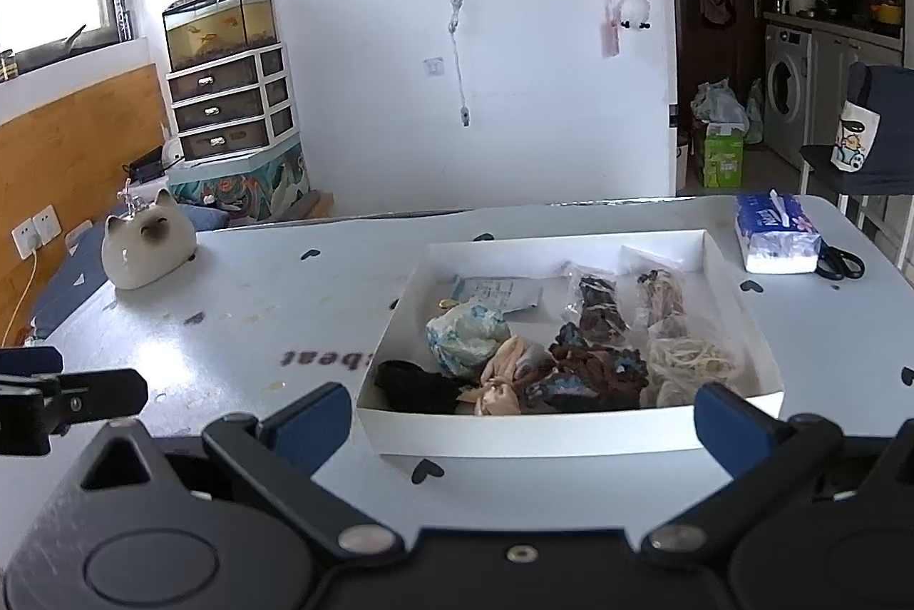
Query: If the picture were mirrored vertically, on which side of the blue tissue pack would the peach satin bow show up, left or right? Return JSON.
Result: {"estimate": "left"}
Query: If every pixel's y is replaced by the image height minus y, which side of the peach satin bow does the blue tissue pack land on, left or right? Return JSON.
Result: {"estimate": "right"}
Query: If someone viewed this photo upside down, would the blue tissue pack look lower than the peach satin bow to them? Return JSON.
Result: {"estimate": "yes"}
